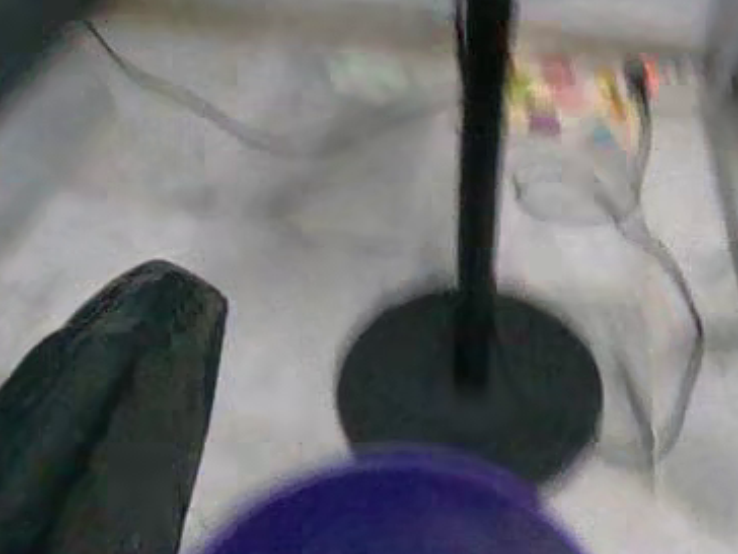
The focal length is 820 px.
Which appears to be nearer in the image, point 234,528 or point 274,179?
point 234,528

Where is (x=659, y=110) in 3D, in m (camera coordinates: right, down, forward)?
(0.418, -0.239, 1.156)

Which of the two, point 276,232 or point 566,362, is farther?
point 276,232

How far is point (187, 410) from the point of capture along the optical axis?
92 mm

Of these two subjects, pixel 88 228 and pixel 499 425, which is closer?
pixel 499 425

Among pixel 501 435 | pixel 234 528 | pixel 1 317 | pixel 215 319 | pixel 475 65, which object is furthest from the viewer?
pixel 1 317

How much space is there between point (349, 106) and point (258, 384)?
47.7cm

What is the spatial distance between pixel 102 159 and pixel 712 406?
82.8cm

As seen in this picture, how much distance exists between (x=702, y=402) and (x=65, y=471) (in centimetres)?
87.2

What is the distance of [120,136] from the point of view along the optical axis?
1.17m

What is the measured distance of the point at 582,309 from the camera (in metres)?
0.93

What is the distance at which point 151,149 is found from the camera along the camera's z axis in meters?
1.15

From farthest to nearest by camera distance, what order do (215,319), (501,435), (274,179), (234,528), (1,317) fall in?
(274,179) > (1,317) > (501,435) > (234,528) > (215,319)

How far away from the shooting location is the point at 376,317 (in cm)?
92.0

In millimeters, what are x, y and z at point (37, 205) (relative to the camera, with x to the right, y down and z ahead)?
(-418, -90, 1076)

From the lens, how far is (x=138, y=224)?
104.7 cm

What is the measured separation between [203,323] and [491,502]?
1.440 feet

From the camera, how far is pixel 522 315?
2.979ft

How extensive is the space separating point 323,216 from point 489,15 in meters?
0.51

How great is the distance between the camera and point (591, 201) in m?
1.04

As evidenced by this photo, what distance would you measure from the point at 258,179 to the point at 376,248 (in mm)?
200

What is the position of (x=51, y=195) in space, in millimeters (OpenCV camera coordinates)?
(-406, -104, 1090)

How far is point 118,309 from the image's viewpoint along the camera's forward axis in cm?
8.3
